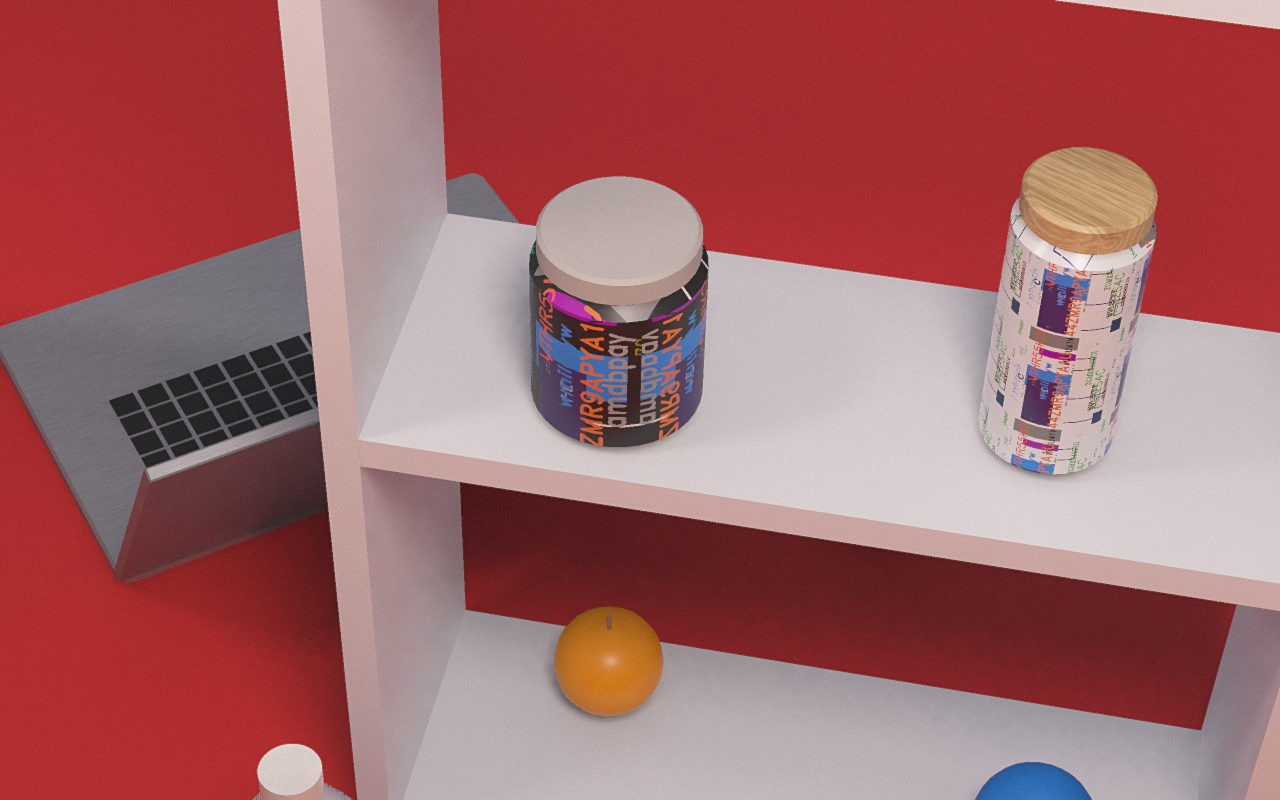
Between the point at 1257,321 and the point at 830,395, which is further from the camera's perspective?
the point at 1257,321

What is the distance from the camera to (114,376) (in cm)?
160.0

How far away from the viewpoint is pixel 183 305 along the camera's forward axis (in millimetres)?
1649

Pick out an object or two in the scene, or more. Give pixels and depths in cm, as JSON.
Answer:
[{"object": "jar", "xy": [618, 311], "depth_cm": 107.2}]

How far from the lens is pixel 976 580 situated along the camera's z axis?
1505 millimetres

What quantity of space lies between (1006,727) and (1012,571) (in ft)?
0.443

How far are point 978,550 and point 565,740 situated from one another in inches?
14.41

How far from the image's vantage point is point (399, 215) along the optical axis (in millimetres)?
1148

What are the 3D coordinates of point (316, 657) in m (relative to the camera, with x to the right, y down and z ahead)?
(-0.188, 0.149, 1.453)

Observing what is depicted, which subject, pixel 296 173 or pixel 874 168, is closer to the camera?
pixel 296 173

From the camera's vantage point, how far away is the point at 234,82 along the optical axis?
1841mm

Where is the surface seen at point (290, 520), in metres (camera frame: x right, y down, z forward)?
(-0.212, 0.073, 1.523)

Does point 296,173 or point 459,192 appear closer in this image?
point 296,173

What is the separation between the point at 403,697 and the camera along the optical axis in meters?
1.321

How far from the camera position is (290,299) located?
165.5cm

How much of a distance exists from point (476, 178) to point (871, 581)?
17.33 inches

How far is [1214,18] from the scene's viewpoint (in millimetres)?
893

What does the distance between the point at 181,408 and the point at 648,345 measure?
57.6 centimetres
